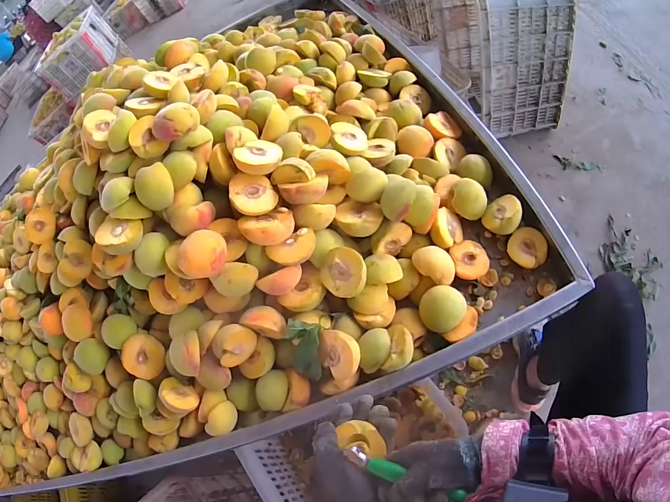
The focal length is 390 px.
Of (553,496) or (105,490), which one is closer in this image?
(553,496)

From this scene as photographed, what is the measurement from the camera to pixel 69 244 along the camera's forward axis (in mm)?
539

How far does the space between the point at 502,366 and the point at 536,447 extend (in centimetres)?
55.4

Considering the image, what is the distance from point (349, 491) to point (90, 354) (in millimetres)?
489

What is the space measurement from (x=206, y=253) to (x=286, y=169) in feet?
0.480

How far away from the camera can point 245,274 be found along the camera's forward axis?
1.553 ft

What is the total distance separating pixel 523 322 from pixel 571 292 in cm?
8.6

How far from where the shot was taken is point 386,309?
1.672 ft

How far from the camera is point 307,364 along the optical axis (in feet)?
1.595

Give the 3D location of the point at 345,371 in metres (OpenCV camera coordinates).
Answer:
(0.014, 0.145, 0.454)

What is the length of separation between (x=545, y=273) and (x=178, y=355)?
1.758ft

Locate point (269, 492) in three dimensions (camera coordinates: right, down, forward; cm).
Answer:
(-11.0, 42.0, 57.2)

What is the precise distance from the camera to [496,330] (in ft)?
1.450

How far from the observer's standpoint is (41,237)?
590 millimetres

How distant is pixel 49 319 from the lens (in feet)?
1.858

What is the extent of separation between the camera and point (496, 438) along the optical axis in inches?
12.97

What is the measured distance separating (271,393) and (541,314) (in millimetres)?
380

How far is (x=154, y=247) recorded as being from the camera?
1.574 feet

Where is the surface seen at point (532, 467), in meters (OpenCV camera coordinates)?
(0.199, 0.205, 0.298)
